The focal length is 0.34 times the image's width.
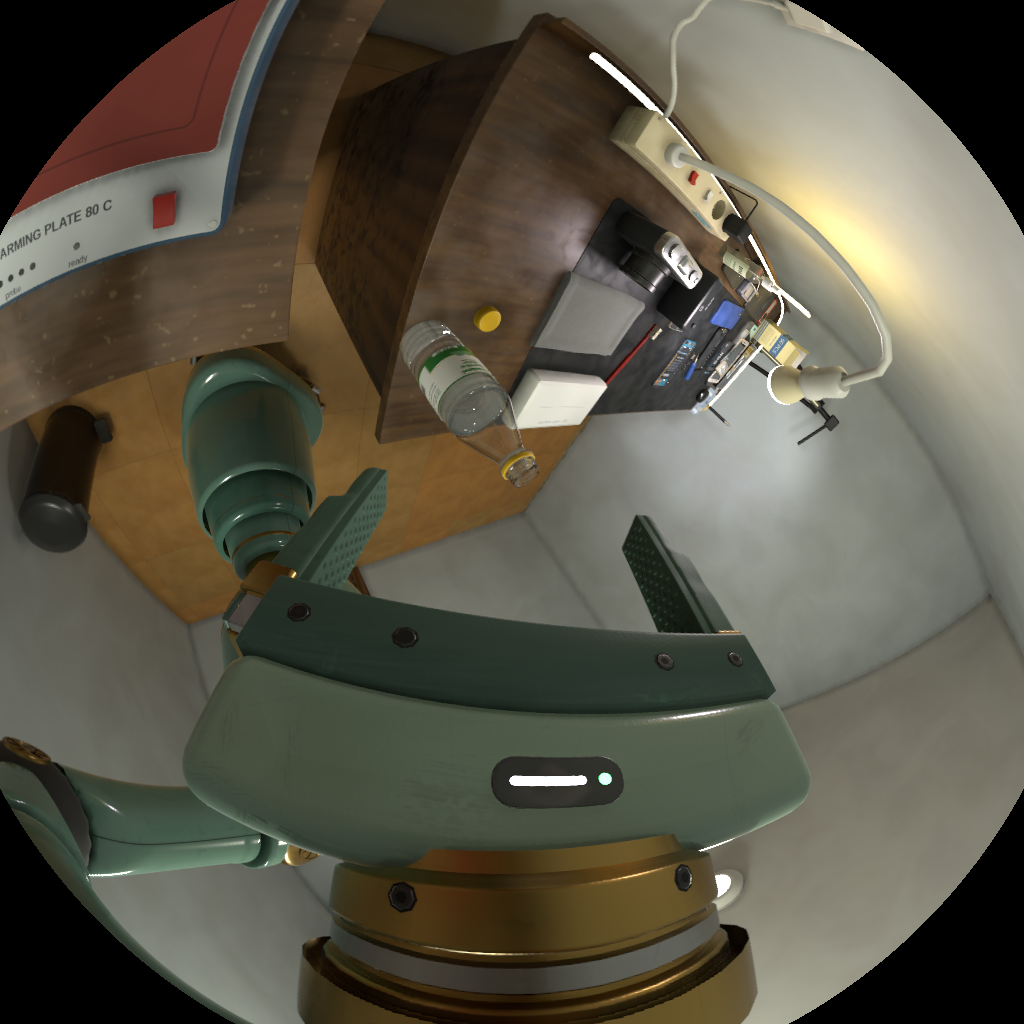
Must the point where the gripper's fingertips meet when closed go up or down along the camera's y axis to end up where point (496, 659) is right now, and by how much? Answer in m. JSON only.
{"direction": "down", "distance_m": 0.026}

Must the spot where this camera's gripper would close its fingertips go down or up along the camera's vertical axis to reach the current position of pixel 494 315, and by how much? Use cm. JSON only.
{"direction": "up", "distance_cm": 22.9}

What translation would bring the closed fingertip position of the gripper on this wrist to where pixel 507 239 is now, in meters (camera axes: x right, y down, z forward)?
(-0.005, -0.288, 0.140)

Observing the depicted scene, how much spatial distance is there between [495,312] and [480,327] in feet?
0.08

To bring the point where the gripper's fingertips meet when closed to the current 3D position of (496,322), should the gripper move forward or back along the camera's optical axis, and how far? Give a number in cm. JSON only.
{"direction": "forward", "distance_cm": 22.4}

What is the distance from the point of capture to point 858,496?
1195mm

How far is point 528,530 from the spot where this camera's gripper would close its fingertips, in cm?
308.8

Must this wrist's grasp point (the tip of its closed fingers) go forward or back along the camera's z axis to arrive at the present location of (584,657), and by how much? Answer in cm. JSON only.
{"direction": "back", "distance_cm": 9.2}

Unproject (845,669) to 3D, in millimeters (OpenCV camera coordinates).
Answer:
(2071, 978, 1311)

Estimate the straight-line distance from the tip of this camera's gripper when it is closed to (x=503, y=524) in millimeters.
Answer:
3006

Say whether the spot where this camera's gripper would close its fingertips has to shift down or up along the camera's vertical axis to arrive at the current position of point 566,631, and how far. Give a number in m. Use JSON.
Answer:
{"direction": "down", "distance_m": 0.024}

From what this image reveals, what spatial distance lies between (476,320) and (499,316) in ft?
0.09

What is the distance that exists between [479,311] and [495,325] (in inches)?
1.10

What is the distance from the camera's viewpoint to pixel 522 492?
9.679 feet

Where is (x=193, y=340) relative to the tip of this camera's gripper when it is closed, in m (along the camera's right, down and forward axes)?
(-0.234, -0.126, 0.006)

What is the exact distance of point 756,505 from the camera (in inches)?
66.88

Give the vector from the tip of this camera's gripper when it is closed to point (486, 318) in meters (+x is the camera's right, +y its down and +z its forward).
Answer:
(-0.030, -0.224, 0.211)

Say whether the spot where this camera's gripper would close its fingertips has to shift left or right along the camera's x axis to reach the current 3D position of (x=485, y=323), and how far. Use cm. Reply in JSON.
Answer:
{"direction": "left", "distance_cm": 3.1}

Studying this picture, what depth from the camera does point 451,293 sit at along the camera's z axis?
0.32 metres

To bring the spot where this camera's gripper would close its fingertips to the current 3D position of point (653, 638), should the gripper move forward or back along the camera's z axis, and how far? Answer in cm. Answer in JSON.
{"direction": "back", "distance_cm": 8.5}
